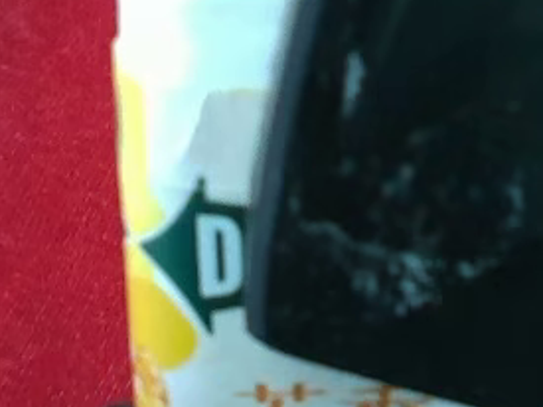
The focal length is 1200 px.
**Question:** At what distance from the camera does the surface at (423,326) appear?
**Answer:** 7.5cm

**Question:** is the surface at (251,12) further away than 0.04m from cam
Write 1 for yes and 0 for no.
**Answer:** 1

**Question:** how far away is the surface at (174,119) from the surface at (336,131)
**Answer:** 1.0cm

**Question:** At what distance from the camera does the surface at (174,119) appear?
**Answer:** 7.4cm

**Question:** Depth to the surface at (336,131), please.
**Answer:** 7.0cm

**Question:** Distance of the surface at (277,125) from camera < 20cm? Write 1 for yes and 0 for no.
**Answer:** 1

